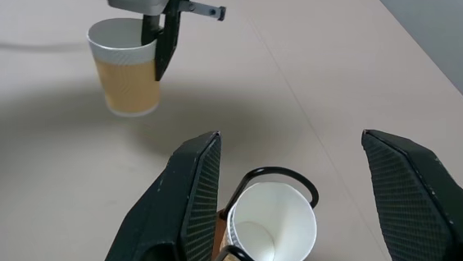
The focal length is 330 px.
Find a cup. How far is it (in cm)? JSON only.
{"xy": [124, 62], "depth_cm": 29.1}
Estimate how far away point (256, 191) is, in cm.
28.5
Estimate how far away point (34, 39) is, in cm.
43.4
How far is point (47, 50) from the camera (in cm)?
42.8
